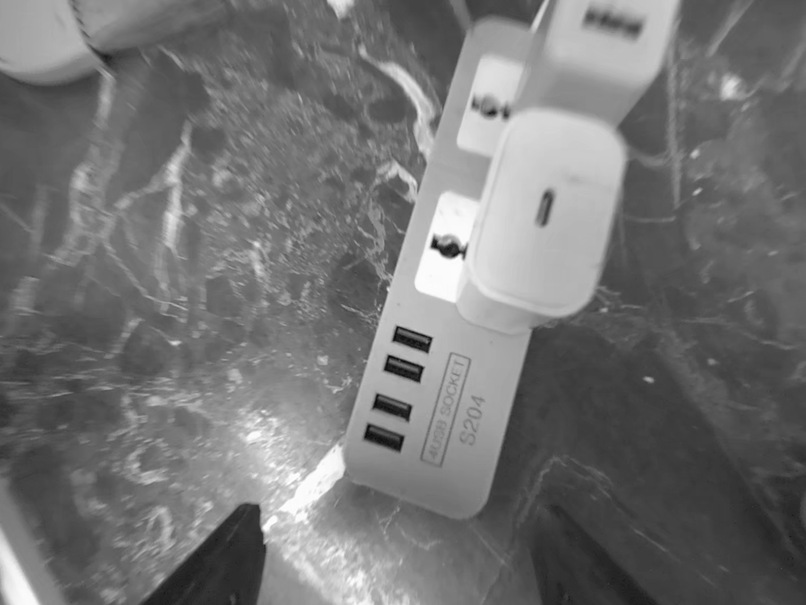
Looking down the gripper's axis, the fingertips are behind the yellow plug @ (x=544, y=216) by 1.8 cm.
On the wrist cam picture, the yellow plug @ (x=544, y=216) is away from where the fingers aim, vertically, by 7.1 cm up.
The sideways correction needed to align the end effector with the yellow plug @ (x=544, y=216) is 3.2 cm right.
